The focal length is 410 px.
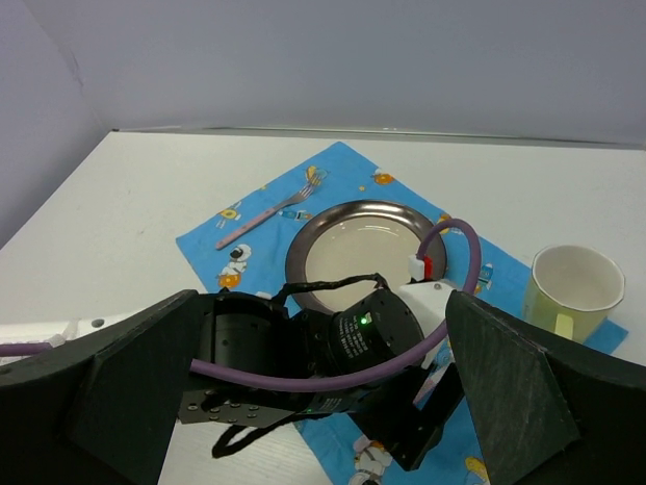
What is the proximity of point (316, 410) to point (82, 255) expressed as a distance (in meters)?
0.619

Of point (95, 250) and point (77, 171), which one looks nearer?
point (95, 250)

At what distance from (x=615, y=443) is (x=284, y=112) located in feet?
2.792

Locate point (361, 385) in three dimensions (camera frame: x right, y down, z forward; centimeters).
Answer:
(2.7, 10.2, 29.1)

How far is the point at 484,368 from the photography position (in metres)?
0.112

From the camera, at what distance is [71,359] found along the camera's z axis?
8.2 cm

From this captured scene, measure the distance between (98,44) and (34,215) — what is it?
1.241 ft

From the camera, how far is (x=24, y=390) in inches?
2.48

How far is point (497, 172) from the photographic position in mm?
669

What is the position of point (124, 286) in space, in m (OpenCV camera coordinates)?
(-0.320, 0.071, 0.655)

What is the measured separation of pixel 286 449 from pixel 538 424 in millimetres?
427

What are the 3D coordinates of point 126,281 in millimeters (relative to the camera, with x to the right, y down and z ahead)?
(-319, 63, 661)

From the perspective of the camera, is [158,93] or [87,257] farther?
[158,93]

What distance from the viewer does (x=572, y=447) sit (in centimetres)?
7.2

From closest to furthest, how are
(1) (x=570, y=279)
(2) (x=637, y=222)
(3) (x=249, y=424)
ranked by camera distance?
(3) (x=249, y=424), (1) (x=570, y=279), (2) (x=637, y=222)

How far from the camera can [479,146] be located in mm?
718

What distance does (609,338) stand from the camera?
0.466 metres

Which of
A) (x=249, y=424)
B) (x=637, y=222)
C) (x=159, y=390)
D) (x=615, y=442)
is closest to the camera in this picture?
(x=615, y=442)

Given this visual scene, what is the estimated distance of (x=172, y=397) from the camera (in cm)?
12.1

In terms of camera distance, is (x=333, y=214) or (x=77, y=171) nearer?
(x=333, y=214)

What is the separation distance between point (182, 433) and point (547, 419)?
0.499m

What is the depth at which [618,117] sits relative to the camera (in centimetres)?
66.2

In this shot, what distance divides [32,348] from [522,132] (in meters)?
0.771
